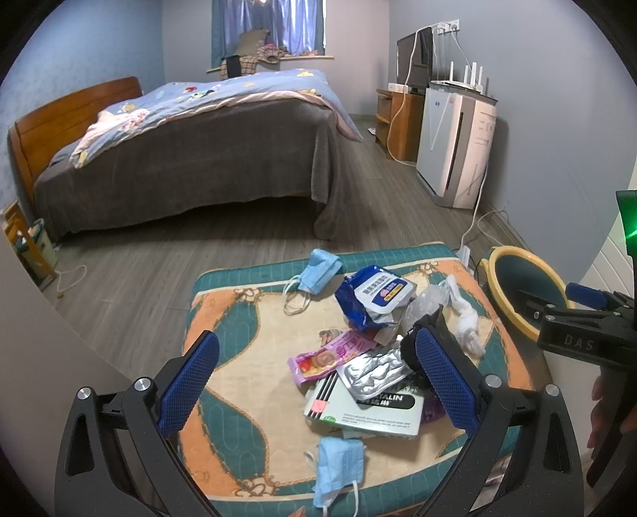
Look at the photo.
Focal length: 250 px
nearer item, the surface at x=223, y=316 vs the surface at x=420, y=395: The surface at x=420, y=395.
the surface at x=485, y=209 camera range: 1026mm.
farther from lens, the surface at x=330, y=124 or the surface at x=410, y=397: The surface at x=330, y=124.
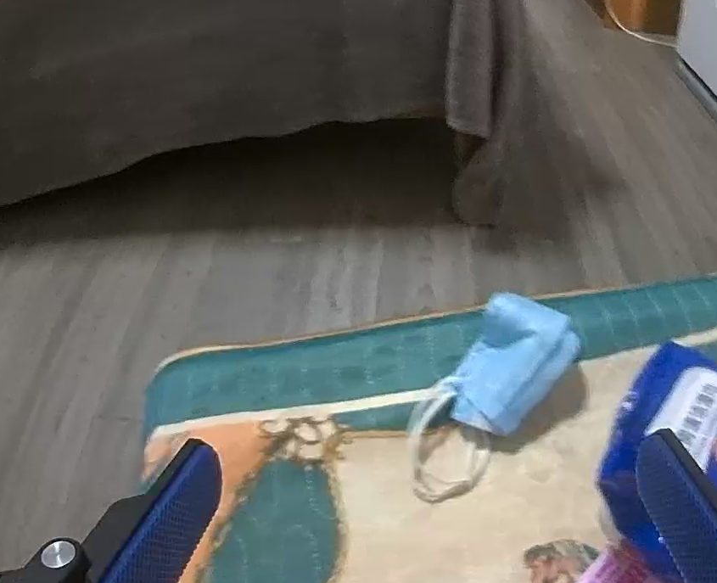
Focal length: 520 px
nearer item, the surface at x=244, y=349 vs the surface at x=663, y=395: The surface at x=663, y=395.
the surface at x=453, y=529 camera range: 244mm.
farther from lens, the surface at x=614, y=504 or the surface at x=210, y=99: The surface at x=210, y=99.
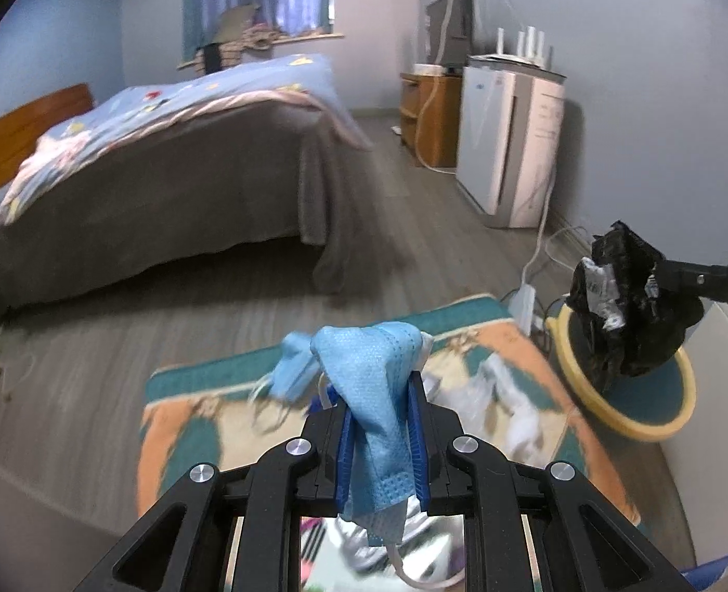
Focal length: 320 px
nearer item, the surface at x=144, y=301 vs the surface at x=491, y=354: The surface at x=491, y=354.
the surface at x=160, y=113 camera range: 601mm.
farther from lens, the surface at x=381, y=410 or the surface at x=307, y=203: The surface at x=307, y=203.
